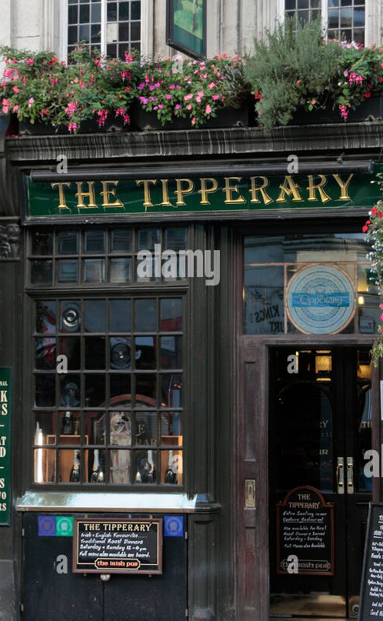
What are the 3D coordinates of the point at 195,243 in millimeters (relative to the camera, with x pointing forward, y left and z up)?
(13481, -41, 646)

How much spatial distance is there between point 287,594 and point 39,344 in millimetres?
3984

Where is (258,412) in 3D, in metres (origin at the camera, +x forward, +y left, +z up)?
(13.38, -0.64, -0.98)

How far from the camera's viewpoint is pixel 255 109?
12955 millimetres

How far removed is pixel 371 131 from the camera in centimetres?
1276

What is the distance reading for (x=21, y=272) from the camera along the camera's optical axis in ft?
45.6

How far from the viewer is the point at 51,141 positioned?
13602 mm

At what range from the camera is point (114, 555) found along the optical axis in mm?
13385

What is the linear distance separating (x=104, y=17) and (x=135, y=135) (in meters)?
1.55

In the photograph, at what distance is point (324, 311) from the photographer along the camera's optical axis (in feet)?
43.6

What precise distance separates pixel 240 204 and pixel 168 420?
220 cm

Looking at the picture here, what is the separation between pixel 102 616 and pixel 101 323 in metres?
2.83

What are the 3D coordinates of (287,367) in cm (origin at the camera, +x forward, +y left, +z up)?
(1541, -106, -63)

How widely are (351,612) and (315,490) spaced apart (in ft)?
4.52

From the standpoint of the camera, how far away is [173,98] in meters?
13.1

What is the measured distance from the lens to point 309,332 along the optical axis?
43.7 feet

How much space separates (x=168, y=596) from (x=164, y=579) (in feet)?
0.54

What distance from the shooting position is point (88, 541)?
13.5 m
